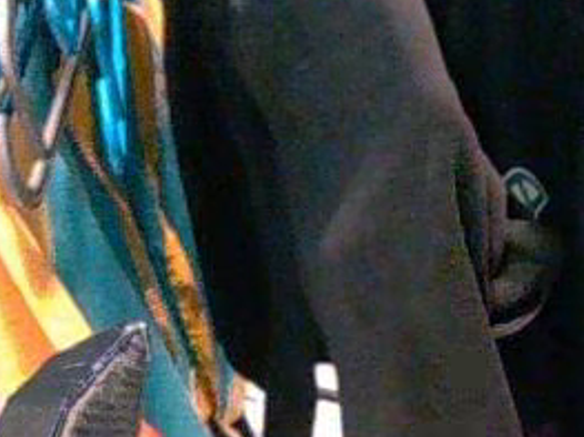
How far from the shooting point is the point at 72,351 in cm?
10.5

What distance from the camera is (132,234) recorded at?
42.8 cm

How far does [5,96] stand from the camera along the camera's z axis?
30.4cm

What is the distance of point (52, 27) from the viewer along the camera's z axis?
339 millimetres

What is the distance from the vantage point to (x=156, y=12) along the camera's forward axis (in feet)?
1.57
